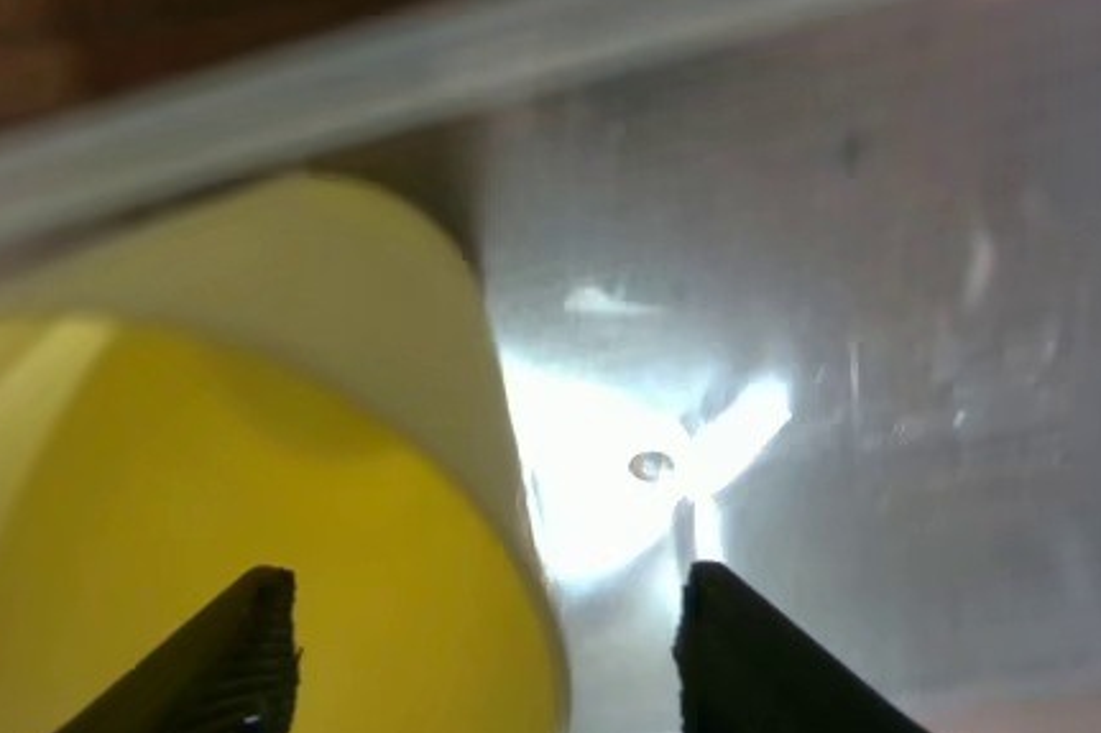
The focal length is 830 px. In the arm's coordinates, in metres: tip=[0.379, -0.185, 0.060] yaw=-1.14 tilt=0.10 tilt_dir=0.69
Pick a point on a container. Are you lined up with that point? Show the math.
Container: pixel (834, 154)
Spot straight below the gripper: (474, 361)
Error right in the image: about 0.062 m
Error up in the image: about 0.041 m
Image right, in the arm's axes = (cos(yaw), sin(yaw)) = (cos(-1.14), sin(-1.14)) = (0.418, -0.909)
Image up, in the arm's axes = (-sin(yaw), cos(yaw)) = (0.909, 0.418)
Move = error right * image right + error up * image up = 0.062 * (0.418, -0.909) + 0.041 * (0.909, 0.418) = (0.063, -0.039) m
Target = tip + move = (0.379, -0.185) + (0.063, -0.039) = (0.442, -0.224) m
Length of the move = sqrt(0.063^2 + (-0.039)^2) = 0.074 m
Lined up (within 0.02 m)? 0.074 >= 0.02, so no
